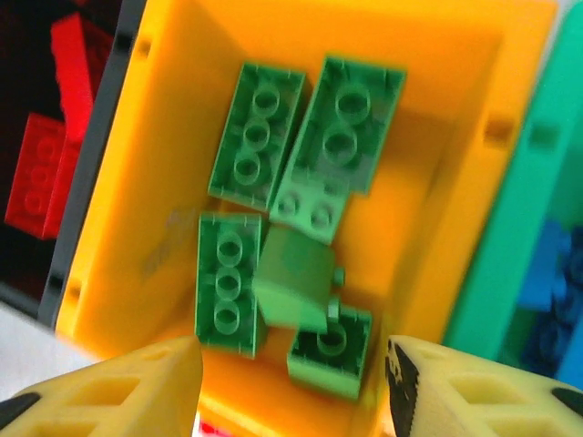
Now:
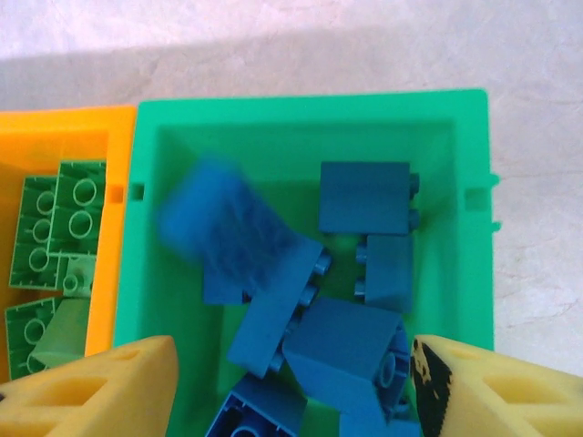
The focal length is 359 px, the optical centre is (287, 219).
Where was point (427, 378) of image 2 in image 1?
on the gripper
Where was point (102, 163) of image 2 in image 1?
[397, 76]
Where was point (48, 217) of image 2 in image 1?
[267, 123]
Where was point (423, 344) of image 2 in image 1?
on the gripper
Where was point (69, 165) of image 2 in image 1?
[339, 66]
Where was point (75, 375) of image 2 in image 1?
on the gripper
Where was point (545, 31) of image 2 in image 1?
out of view
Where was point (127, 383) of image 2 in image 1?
on the gripper
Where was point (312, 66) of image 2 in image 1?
out of view
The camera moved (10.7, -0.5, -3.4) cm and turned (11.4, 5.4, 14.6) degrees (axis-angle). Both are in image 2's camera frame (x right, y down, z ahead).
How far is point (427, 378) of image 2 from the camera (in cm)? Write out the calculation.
Match in image 1: it moves with the camera, so can't triangulate
Depth by eye: about 8.2 cm
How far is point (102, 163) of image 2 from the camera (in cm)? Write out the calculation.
Match in image 1: (397, 76)
Lens distortion: small
With the camera's turn undone = (397, 76) rotated by (-11.4, -5.4, -14.6) degrees = (328, 138)
Shift in x = 328 - 102 = 226 px
Pixels from centre = 328 - 287 = 41 px
Depth = (focal length * move right - pixels from centre * move ahead) / shift = (359 * 10.7 - 41 * (-3.4)) / 226 = (3841.3 - (-139.4)) / 226 = 3980.7 / 226 = 17.6 cm
